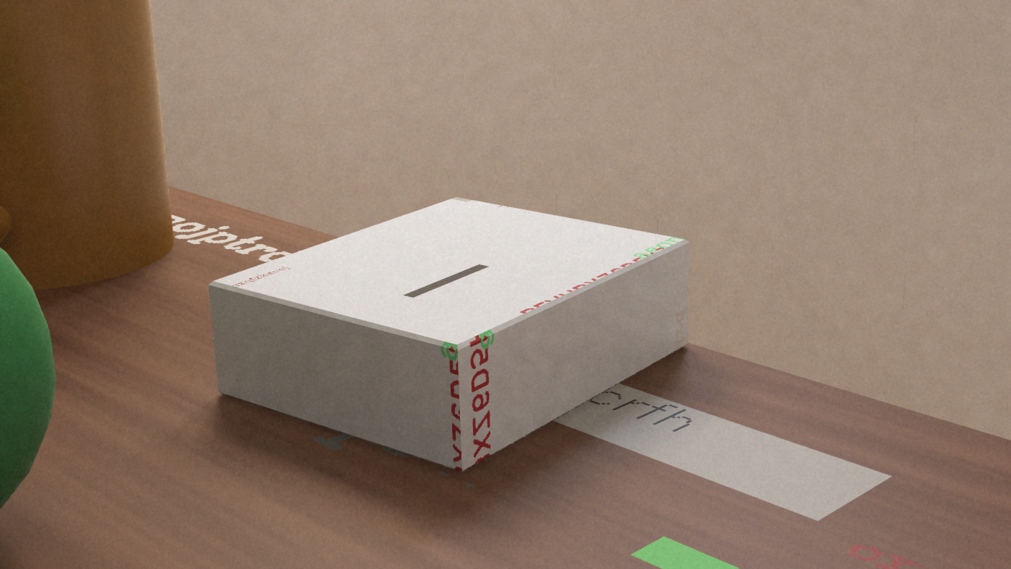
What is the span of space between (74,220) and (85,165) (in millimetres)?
16

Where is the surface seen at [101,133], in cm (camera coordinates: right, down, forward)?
(-11.1, -4.1, 40.2)

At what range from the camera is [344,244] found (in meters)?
0.346

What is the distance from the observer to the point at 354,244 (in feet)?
1.135

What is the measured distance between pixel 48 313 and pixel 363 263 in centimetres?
10.5

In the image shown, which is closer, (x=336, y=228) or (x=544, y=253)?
(x=544, y=253)

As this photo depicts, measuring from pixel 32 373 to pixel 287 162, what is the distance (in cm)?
65.7

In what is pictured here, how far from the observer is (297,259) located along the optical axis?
1.101 ft

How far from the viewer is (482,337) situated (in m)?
0.286

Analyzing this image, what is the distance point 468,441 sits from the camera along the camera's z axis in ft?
0.946

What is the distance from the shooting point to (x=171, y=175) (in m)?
0.998

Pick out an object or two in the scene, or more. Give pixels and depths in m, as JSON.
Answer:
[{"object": "box", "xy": [450, 326], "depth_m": 0.291}]

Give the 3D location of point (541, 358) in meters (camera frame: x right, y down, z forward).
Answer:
(0.008, 0.015, 0.304)

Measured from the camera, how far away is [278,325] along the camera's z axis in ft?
1.021

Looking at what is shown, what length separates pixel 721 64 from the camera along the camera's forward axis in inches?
25.31

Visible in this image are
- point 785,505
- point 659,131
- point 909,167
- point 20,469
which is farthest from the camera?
point 659,131

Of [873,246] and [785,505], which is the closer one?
[785,505]

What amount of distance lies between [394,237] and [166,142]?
67.9 centimetres
